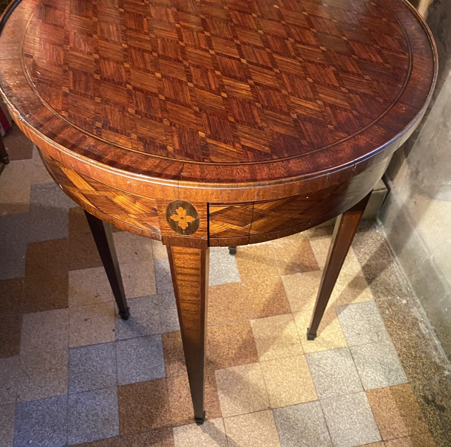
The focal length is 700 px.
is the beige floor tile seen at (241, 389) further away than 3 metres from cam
Nope.
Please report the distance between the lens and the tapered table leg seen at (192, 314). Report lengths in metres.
1.53 metres from the camera.
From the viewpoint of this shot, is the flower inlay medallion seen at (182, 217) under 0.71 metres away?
Nope.
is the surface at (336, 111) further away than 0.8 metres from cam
Yep.
